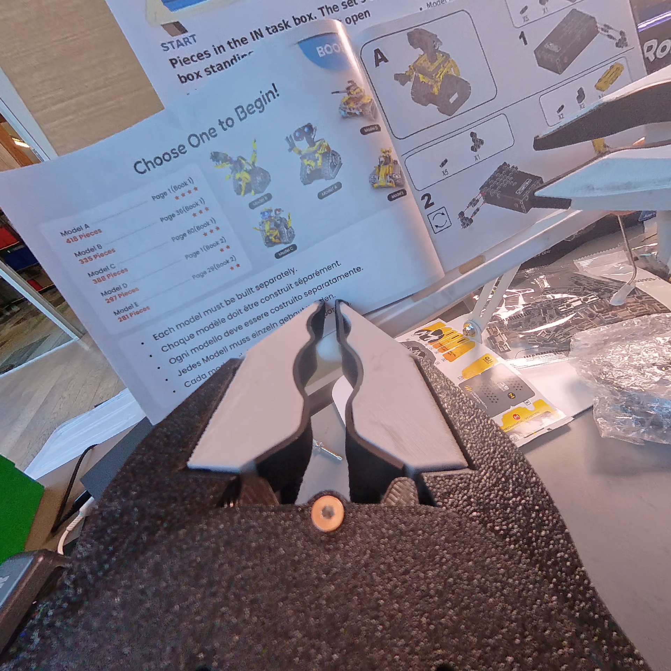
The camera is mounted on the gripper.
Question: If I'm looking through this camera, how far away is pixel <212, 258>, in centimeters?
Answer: 13.4 centimeters

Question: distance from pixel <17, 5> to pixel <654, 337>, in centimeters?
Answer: 42.7 centimeters

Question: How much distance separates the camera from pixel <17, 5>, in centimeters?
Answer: 11.7 centimeters

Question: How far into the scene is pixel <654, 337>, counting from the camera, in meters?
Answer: 0.227 meters

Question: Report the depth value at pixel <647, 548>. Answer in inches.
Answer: 6.6 inches

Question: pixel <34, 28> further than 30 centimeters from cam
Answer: no

